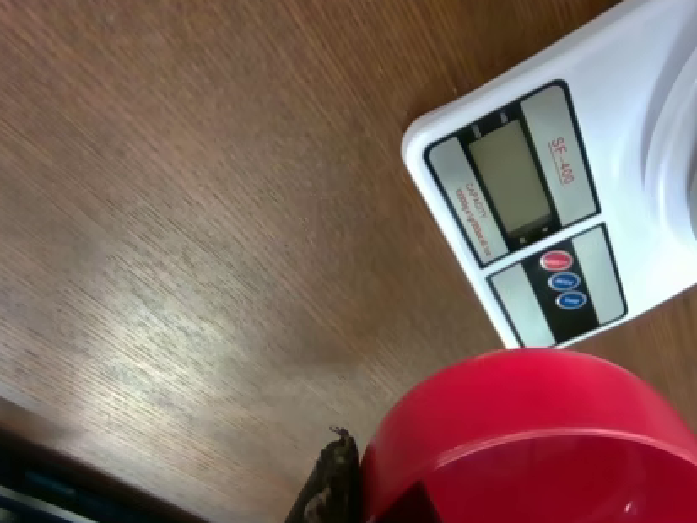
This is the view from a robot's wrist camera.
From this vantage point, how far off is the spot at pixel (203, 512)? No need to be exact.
approx. 33cm
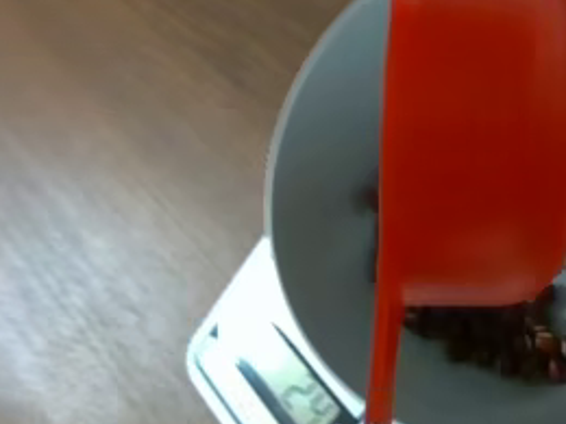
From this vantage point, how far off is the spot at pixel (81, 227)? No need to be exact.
approx. 35cm
